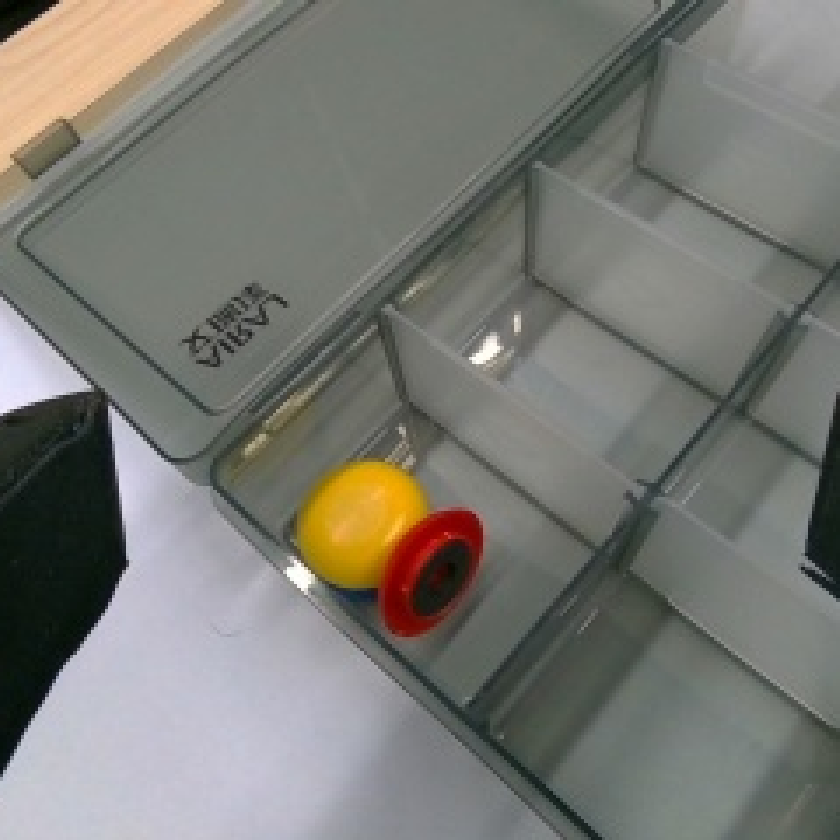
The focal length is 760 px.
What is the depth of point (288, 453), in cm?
18.8
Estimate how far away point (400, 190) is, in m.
0.218
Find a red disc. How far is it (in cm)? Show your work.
Location: (435, 554)
Endpoints: (386, 614), (478, 522)
Apparent size = sqrt((478 - 386)**2 + (614 - 522)**2) = 130 px
Real size ~ 2.6 cm
Distance from the camera = focal length * real size / apparent size = 760 * 2.6 / 130 = 15.2 cm
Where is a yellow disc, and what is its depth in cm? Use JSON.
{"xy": [365, 505], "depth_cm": 16.1}
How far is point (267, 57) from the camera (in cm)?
25.3
